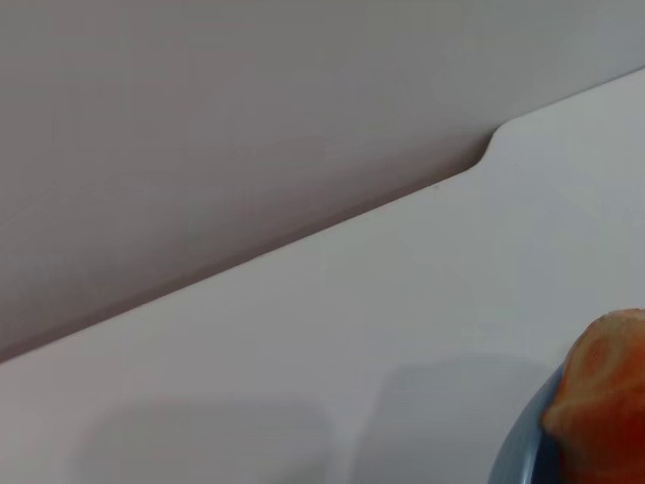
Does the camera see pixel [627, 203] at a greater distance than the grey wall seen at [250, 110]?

Yes

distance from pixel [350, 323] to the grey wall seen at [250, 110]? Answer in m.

About 0.115 m, straight-line.

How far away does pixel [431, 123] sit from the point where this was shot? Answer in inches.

I'd estimate 15.2 in.

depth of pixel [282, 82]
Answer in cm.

Close to 29.5 cm.

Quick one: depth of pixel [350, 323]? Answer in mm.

It's 324 mm away.

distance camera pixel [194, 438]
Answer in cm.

It's roughly 27.9 cm from the lens.

